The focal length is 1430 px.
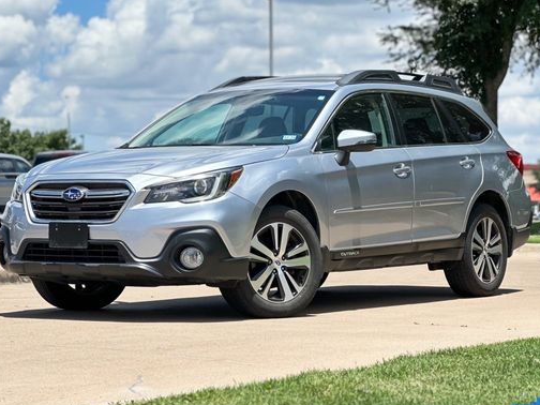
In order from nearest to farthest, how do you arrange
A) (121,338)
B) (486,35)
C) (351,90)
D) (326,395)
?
(326,395)
(121,338)
(351,90)
(486,35)

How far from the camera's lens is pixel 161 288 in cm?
1469

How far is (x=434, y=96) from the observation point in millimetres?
12939

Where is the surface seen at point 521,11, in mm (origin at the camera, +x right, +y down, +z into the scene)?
(6481, -4933, 37042)

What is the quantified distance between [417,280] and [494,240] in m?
2.44

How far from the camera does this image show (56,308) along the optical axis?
1198 cm

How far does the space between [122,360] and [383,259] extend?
4008 millimetres

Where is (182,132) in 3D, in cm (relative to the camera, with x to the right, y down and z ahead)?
(-71, -57, 1168)

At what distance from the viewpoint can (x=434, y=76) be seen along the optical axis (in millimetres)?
13236

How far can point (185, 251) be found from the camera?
33.4 ft

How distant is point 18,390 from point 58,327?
295 cm

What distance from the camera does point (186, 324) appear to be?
1042 cm

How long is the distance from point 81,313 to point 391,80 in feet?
11.2

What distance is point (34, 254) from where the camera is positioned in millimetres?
10717

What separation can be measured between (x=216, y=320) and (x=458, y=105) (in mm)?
3803

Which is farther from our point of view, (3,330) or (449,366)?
(3,330)

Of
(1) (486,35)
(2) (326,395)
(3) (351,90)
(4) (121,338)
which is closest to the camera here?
(2) (326,395)

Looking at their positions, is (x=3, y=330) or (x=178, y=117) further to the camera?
(x=178, y=117)

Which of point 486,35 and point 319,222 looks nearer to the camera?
point 319,222

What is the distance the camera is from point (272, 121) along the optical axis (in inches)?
447

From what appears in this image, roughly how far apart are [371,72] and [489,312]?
7.64 ft

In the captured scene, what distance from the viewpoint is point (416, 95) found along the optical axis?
1266 centimetres

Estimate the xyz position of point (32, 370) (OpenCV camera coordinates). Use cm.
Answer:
(-131, 92, 789)
